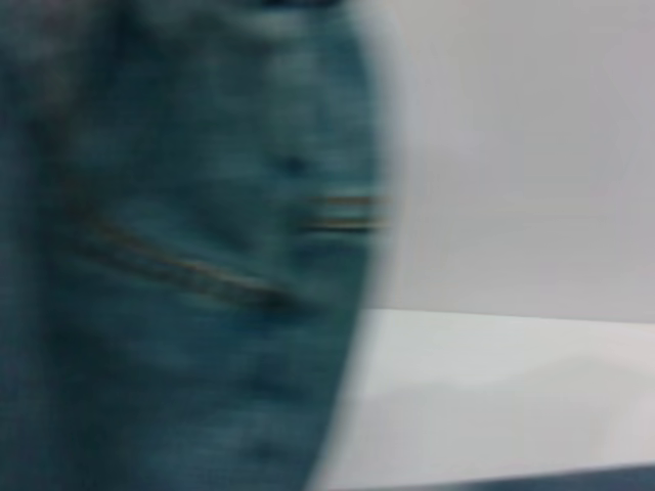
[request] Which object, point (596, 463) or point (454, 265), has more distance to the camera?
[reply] point (454, 265)
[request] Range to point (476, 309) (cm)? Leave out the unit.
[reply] 39.5
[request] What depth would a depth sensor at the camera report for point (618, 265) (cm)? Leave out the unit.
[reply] 33.3
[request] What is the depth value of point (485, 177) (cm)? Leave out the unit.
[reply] 34.5
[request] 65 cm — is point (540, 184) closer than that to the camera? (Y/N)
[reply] Y.
